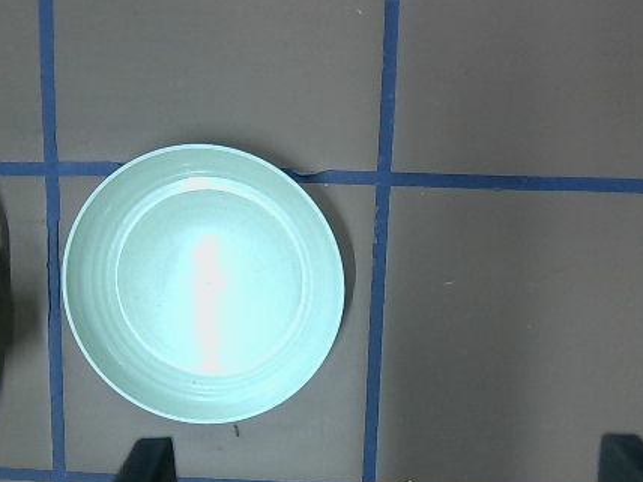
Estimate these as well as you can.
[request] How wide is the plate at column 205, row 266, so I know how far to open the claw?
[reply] 0.197 m
